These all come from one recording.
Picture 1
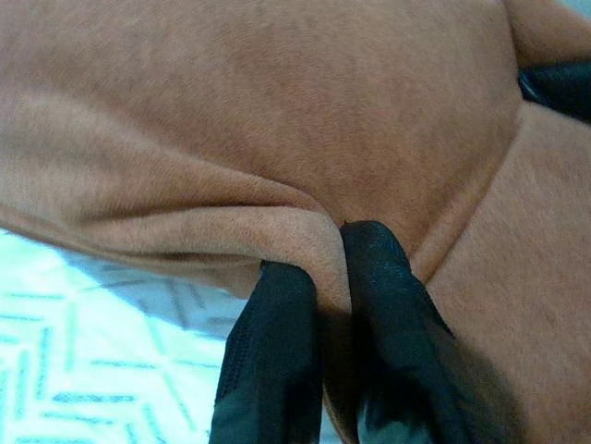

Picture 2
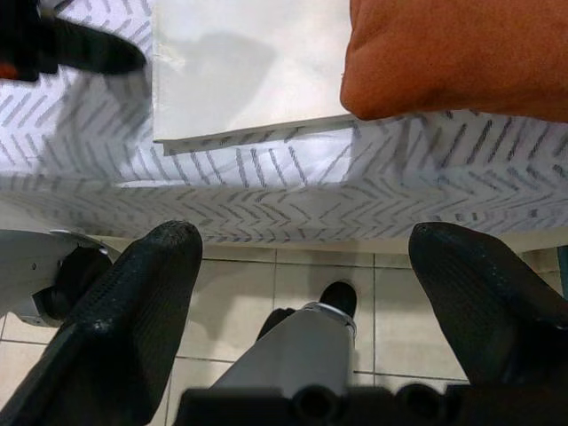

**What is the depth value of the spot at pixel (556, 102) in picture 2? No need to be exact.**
16 centimetres

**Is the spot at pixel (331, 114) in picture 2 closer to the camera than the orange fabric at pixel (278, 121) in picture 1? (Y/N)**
N

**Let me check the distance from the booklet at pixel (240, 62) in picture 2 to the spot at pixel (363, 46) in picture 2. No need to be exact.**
13 centimetres

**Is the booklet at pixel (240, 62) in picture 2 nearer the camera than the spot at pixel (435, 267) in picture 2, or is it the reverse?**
the spot at pixel (435, 267) in picture 2

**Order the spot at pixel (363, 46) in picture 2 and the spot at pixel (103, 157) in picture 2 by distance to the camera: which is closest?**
the spot at pixel (363, 46) in picture 2

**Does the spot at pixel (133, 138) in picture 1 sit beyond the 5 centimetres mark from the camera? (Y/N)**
Y

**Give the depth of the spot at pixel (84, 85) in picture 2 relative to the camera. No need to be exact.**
28 centimetres

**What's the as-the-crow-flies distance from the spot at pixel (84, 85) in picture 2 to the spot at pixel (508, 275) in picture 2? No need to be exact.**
32 centimetres

